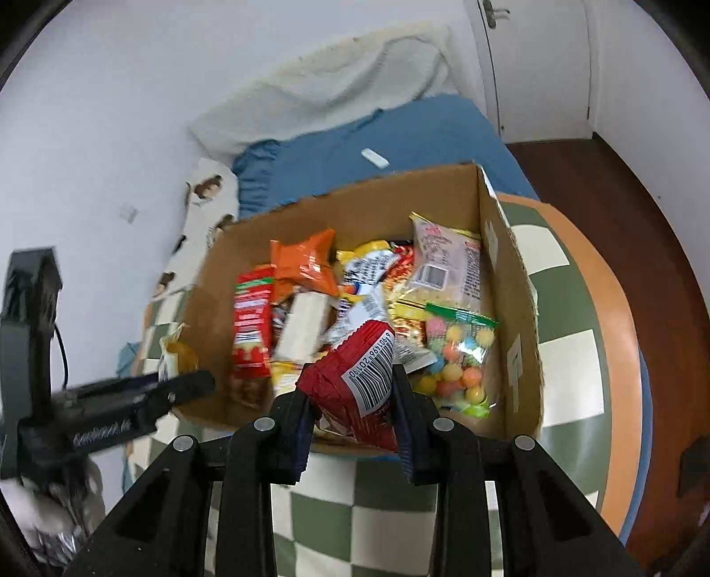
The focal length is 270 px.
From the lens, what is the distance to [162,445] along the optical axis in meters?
0.339

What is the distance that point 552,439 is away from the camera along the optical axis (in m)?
0.165

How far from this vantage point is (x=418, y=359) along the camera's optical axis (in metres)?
0.216

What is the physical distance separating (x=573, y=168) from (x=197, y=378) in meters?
2.037

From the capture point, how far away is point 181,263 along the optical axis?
110.6 cm

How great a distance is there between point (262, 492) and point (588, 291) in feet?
0.990

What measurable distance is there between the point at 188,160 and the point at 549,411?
6.228 ft

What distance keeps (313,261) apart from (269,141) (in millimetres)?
1477

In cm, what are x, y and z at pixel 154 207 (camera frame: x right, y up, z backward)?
(-102.8, 43.1, -110.2)

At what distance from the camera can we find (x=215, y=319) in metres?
0.331

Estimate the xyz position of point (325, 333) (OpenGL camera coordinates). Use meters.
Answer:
(-0.034, -0.051, -0.312)

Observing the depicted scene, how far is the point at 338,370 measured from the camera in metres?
0.104

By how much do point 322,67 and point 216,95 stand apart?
65.3cm

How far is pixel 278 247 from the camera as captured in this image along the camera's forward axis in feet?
1.199

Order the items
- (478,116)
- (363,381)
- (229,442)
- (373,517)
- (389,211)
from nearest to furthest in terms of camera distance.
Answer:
(229,442) → (363,381) → (373,517) → (389,211) → (478,116)

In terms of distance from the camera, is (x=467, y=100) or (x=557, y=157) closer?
(x=467, y=100)

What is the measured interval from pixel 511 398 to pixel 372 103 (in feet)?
5.078

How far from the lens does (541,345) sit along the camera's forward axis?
20.3 centimetres

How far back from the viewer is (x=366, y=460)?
0.230m

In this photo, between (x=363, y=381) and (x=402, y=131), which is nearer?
(x=363, y=381)

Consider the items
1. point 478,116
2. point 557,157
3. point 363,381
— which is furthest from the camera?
point 557,157

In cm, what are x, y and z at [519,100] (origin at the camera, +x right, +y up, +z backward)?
(104.8, 122.8, -122.7)

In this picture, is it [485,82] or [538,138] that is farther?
[538,138]
